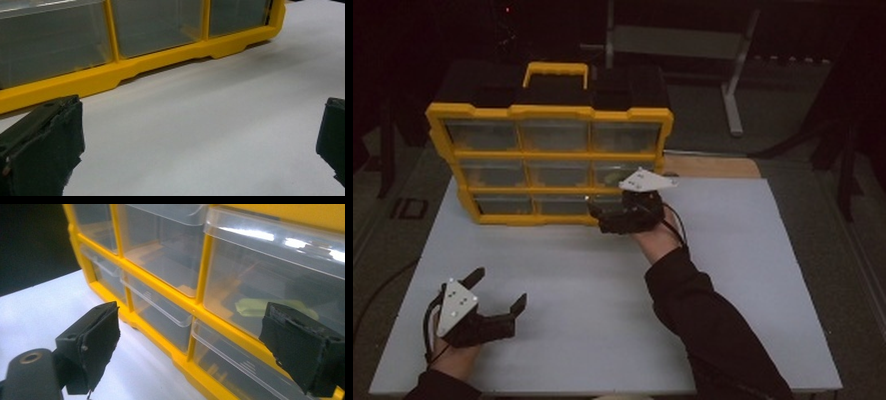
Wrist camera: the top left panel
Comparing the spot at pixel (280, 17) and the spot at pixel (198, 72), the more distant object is the spot at pixel (280, 17).
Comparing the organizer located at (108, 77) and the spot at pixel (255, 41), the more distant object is the spot at pixel (255, 41).
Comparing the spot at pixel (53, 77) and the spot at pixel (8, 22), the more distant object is the spot at pixel (53, 77).
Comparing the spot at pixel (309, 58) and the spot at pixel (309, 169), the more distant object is the spot at pixel (309, 58).
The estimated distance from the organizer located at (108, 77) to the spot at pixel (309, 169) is 21 cm.
